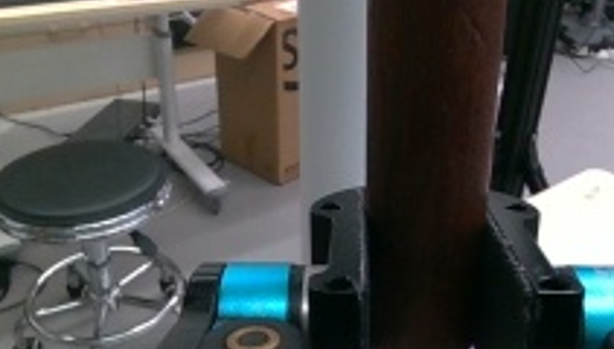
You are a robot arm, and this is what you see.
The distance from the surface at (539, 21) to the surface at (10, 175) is 1.16 m.
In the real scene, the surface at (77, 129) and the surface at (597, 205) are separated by 2.02 m, point to point.
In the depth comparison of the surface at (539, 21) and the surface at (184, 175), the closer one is the surface at (539, 21).
